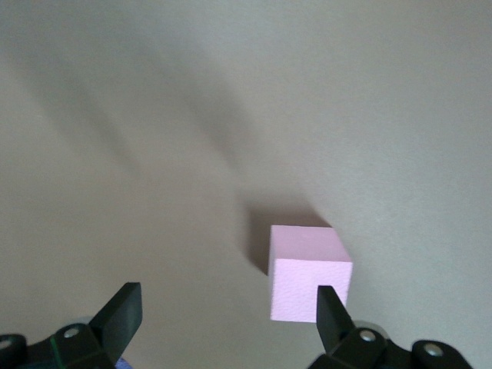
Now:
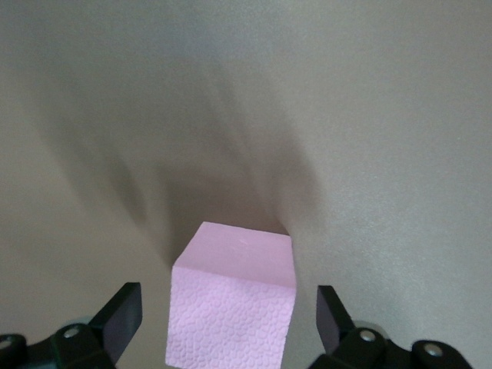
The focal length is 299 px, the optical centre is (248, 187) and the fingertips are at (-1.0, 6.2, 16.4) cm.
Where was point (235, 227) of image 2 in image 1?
[294, 226]
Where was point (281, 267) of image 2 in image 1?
[338, 250]
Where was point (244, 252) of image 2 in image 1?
[310, 243]
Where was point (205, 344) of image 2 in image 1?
[297, 303]
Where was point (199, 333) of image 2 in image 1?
[293, 296]
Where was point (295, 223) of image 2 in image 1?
[335, 218]
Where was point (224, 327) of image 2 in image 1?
[309, 291]
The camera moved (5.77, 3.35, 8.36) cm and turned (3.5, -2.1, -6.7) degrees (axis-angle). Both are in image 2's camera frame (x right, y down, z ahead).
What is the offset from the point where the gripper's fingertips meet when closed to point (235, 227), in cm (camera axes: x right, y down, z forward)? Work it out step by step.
Match in image 1: (294, 226)
Lens distortion: small
Corrected for the turn = (294, 226) rotated by (-3.5, 2.1, 6.7) degrees = (300, 251)
Parallax in x = 300 - 235 = 65 px
Pixels from centre = 300 - 248 = 52 px
Depth = (focal length * move right - pixels from centre * move ahead) / parallax = (299 * 5.77 - 52 * 8.36) / 65 = (1725.23 - 434.72) / 65 = 1290.51 / 65 = 19.9 cm
Right of the camera = (x - centre x) * depth / focal length = (235 - 248) * 19.9 / 299 = -0.9 cm
Down from the camera = (y - centre y) * depth / focal length = (227 - 187) * 19.9 / 299 = 2.7 cm
Offset = (right, down, depth) - fingertips = (-0.9, 2.7, 19.9) - (-1.0, 6.2, 16.4) = (0.1, -3.5, 3.5) cm
If I closed now, would that point be between the fingertips? no
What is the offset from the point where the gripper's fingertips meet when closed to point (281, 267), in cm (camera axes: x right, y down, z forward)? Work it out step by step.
Match in image 1: (338, 250)
Lens distortion: small
Corrected for the turn = (338, 250) rotated by (-3.5, 2.1, 6.7) degrees = (342, 281)
Parallax in x = 342 - 281 = 61 px
Pixels from centre = 342 - 248 = 94 px
Depth = (focal length * move right - pixels from centre * move ahead) / parallax = (299 * 5.77 - 94 * 8.36) / 61 = (1725.23 - 785.84) / 61 = 939.39 / 61 = 15.4 cm
Right of the camera = (x - centre x) * depth / focal length = (281 - 248) * 15.4 / 299 = 1.7 cm
Down from the camera = (y - centre y) * depth / focal length = (267 - 187) * 15.4 / 299 = 4.1 cm
Offset = (right, down, depth) - fingertips = (1.7, 4.1, 15.4) - (-1.0, 6.2, 16.4) = (2.7, -2.1, -1.0) cm
If I closed now, would that point be between the fingertips? no
